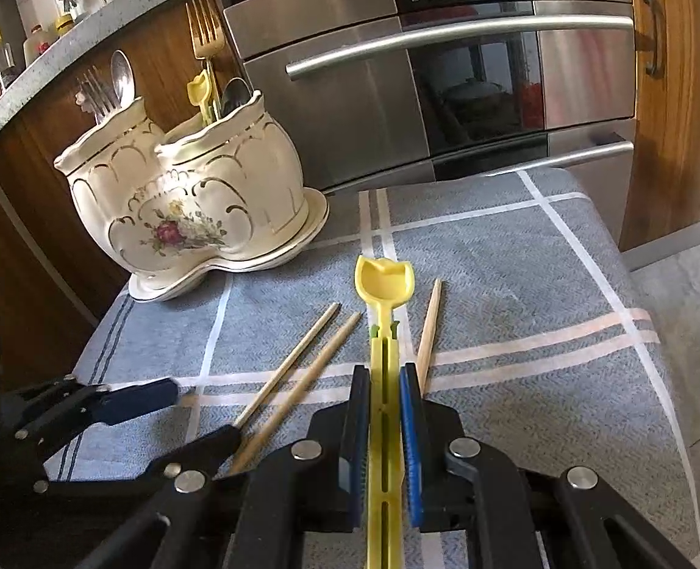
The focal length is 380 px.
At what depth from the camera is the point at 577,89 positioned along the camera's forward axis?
1.461 feet

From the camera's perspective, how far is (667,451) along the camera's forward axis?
0.343ft

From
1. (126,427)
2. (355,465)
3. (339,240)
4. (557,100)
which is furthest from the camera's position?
(557,100)

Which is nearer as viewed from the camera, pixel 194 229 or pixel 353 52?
pixel 194 229

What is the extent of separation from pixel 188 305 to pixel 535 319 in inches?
9.89

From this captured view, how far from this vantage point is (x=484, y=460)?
0.237ft

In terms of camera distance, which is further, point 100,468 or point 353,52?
point 353,52

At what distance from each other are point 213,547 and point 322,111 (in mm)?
481

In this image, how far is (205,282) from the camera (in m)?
0.298

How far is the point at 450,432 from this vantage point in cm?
8.6

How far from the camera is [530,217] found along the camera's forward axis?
0.238 meters

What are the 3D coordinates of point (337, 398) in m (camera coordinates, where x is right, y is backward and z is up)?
(-0.007, -0.186, -0.058)

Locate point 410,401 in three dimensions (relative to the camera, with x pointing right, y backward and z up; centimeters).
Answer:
(1.6, -9.9, -3.2)

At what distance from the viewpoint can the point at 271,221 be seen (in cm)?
24.3

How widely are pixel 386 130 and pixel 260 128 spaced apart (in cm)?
30.2

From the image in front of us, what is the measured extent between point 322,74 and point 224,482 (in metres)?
0.463

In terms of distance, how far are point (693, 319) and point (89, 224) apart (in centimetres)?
105.9

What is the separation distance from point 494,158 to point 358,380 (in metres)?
0.511

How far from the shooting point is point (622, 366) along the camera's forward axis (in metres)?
0.141

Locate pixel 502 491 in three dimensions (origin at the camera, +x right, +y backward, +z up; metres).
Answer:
(0.029, -0.062, -0.041)

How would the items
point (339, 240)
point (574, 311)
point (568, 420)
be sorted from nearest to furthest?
point (568, 420), point (574, 311), point (339, 240)

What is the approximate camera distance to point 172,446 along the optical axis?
0.624 ft

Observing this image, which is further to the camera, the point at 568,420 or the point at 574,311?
the point at 574,311
